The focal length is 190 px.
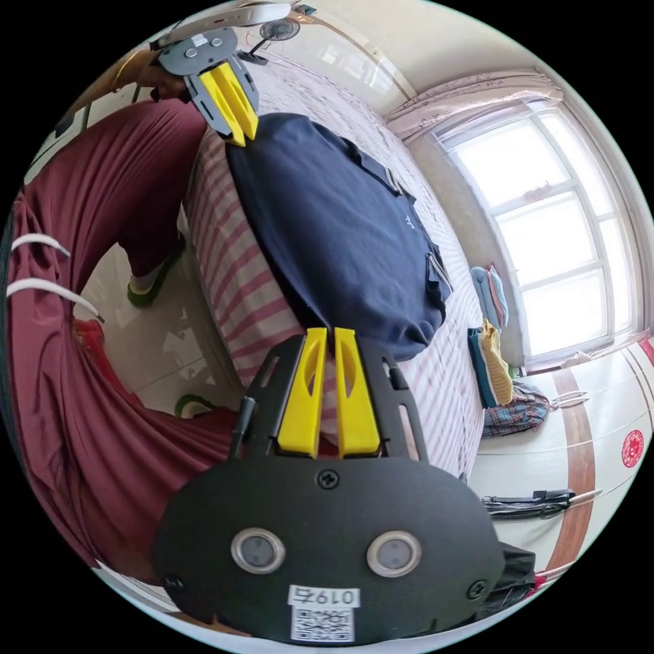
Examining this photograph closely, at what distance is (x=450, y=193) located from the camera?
1737mm

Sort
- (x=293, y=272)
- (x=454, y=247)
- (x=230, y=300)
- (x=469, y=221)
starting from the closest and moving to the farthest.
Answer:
(x=293, y=272) → (x=230, y=300) → (x=454, y=247) → (x=469, y=221)

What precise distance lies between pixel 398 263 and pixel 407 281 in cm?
4.7

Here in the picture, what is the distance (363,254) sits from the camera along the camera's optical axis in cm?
30.5

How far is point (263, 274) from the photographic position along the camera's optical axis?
0.832 feet

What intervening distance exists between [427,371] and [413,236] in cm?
44.7

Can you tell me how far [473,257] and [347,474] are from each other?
2.757 m

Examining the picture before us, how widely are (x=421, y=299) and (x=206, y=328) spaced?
872 mm

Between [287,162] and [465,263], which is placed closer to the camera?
[287,162]

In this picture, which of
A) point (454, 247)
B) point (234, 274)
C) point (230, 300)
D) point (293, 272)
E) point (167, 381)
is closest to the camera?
point (293, 272)

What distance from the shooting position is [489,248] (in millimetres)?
1731

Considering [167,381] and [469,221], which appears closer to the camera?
[167,381]

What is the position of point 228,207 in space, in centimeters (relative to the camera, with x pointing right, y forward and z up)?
(-16.5, 24.8, 20.4)

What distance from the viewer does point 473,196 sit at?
1580mm

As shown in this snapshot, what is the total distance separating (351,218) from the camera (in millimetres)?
311

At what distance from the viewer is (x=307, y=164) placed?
0.277 metres

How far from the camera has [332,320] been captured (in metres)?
0.244

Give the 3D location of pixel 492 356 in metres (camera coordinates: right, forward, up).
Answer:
(0.817, 0.744, -0.120)

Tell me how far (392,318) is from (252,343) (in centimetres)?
23.5

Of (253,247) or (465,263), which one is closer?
(253,247)

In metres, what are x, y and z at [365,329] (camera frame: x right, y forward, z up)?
(0.048, 0.250, 0.004)

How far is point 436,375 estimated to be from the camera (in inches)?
16.92

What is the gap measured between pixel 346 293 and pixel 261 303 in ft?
0.406
